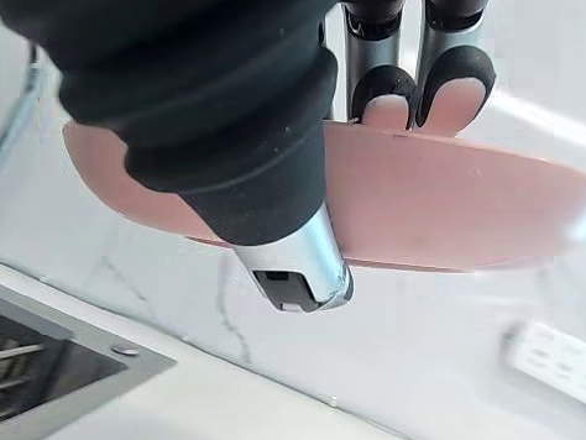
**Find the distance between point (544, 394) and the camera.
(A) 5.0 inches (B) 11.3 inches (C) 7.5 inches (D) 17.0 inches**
D

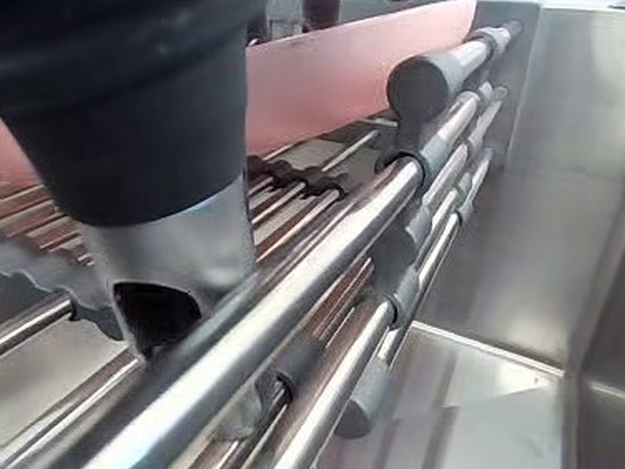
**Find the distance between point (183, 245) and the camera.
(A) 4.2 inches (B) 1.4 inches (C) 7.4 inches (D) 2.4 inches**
D

